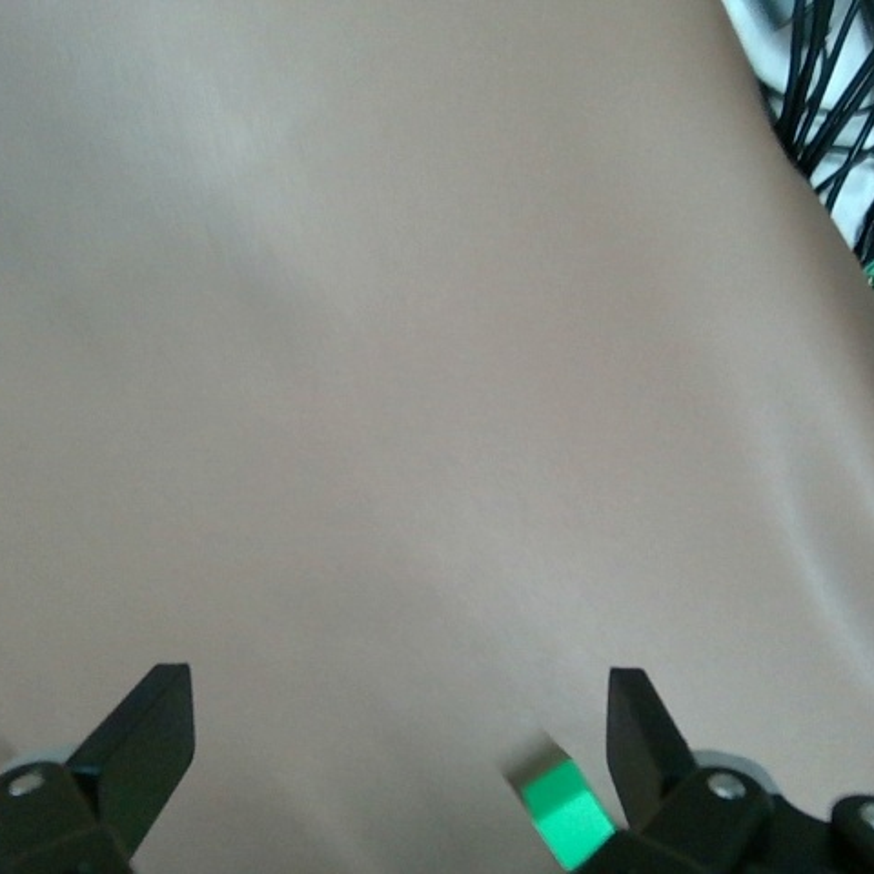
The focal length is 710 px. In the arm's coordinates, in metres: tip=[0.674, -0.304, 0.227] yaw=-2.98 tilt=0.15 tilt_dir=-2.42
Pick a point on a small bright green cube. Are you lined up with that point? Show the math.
Small bright green cube: pixel (569, 814)
Where the gripper would land: (376, 555)
Offset right in the image: about 0.104 m
Offset up in the image: about -0.148 m
Image right, in the arm's axes = (cos(yaw), sin(yaw)) = (cos(-2.98), sin(-2.98)) = (-0.987, -0.161)
Image up, in the arm's axes = (-sin(yaw), cos(yaw)) = (0.161, -0.987)
Move = offset right * image right + offset up * image up = 0.104 * (-0.987, -0.161) + (-0.148) * (0.161, -0.987) = (-0.126, 0.129) m
Goal = tip + move = (0.674, -0.304) + (-0.126, 0.129) = (0.548, -0.175) m
Length of the move = sqrt((-0.126)^2 + 0.129^2) = 0.180 m
Lined up (within 0.02 m)? 0.180 >= 0.02, so no
